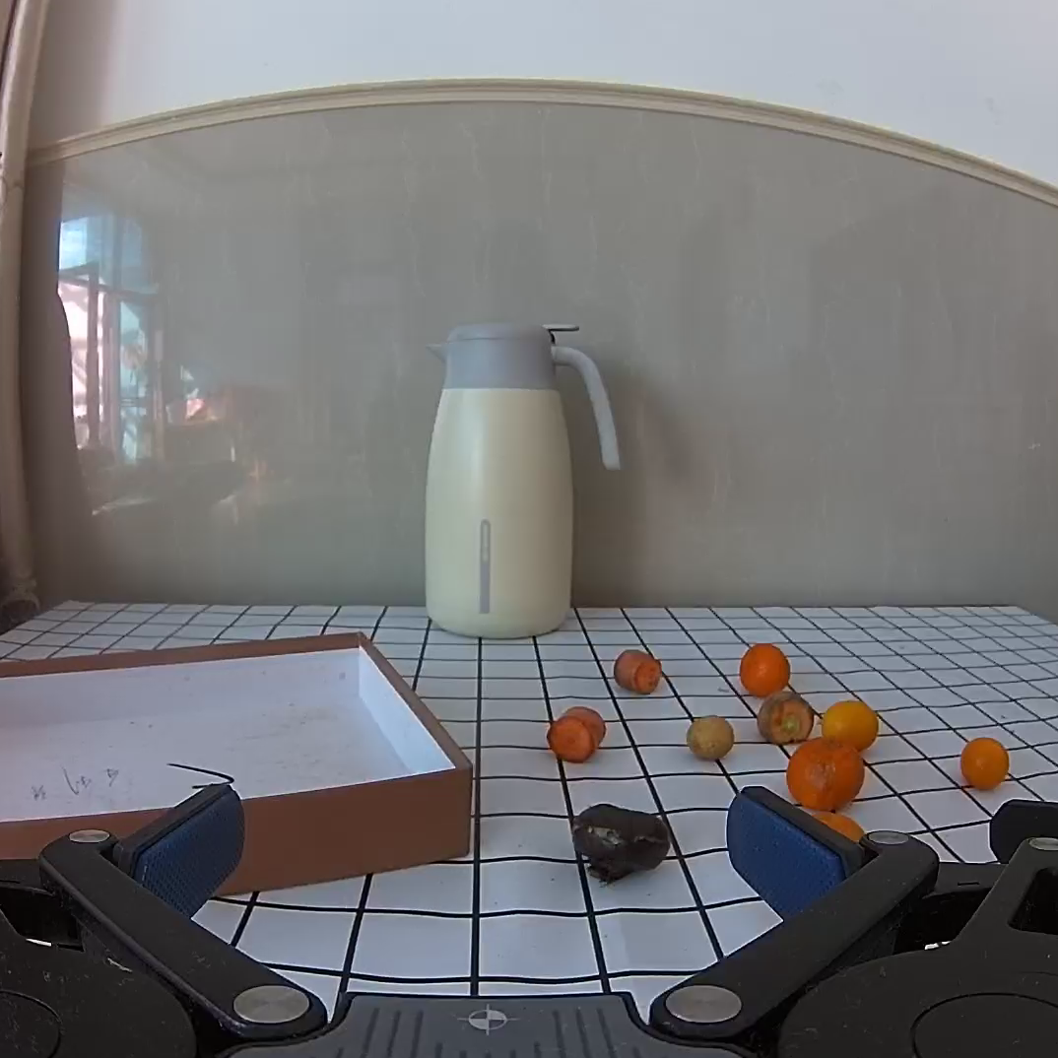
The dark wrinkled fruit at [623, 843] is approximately 0.04 m in width.
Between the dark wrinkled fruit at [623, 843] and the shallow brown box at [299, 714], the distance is 0.26 m.
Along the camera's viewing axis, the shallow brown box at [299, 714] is 0.48 m out.
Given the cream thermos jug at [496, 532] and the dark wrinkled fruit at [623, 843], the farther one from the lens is the cream thermos jug.
